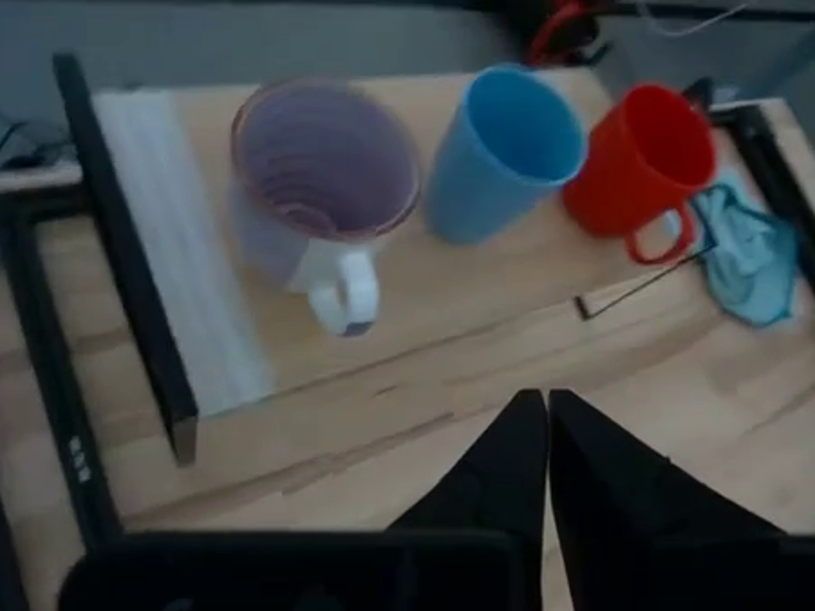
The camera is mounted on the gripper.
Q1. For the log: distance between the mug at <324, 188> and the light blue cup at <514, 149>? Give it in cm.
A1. Best guess: 12.0 cm.

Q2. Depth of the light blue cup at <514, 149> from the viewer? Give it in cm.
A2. The light blue cup at <514, 149> sits about 37.2 cm away.

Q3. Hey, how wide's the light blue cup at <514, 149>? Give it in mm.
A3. I'd estimate 63 mm.

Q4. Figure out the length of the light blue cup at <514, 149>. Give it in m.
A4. 0.115 m end to end.

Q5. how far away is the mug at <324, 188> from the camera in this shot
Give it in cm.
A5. Around 34.3 cm.

